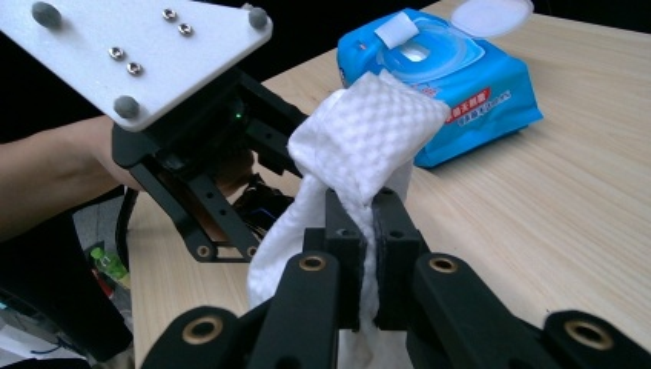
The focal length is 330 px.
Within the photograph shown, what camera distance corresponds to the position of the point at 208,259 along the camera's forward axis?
0.504 ft

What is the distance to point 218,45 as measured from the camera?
0.113 meters

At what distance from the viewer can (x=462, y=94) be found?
275mm

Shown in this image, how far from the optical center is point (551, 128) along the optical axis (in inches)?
12.06

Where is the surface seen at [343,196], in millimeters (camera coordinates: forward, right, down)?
(91, 5, 3)

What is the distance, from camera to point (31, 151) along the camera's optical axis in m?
0.218

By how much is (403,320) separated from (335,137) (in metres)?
0.049

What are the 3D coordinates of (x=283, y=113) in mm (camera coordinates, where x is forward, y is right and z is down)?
(172, -22, -37)

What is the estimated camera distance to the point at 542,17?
0.459 meters

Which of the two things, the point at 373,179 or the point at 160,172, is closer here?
the point at 373,179

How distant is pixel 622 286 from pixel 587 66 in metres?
0.267

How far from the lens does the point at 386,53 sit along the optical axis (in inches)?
14.35

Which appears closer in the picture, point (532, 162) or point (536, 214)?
point (536, 214)

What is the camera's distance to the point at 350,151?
9.0 centimetres

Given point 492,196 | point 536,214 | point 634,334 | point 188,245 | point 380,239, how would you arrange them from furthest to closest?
point 492,196
point 536,214
point 634,334
point 188,245
point 380,239

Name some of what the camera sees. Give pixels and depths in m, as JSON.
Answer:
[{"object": "wipe", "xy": [369, 145], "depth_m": 0.092}]

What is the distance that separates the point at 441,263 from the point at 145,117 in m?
0.094

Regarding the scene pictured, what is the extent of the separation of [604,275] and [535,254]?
3.8cm
